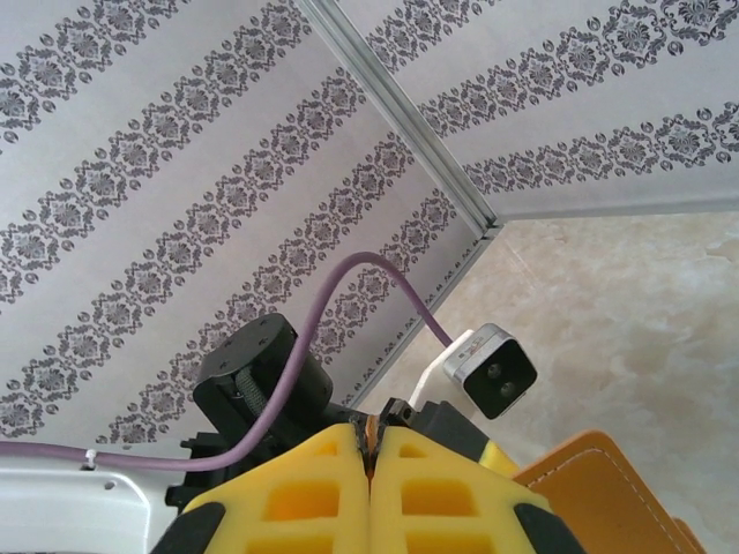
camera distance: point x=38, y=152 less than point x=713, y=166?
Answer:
no
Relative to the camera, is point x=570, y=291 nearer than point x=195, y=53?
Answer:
yes
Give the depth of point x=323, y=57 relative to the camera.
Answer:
733 millimetres
